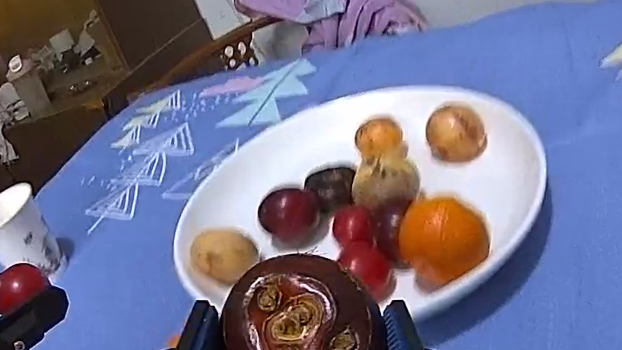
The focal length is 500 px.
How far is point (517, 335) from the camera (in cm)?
23.2
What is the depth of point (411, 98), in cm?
40.5
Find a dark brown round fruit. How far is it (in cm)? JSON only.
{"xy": [305, 343], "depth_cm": 10.9}
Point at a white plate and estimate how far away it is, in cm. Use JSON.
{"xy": [502, 182], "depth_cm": 31.4}
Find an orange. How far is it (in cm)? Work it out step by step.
Location: (444, 241)
Opposite edges: (411, 204), (471, 268)
Size in the image = √((471 − 411)² + (268 − 204)²) = 88 px
Actual size ≈ 4.4 cm
Distance from the camera = focal length × actual size / size in the image = 500 × 4.4 / 88 = 25.0 cm
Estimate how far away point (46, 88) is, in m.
1.447
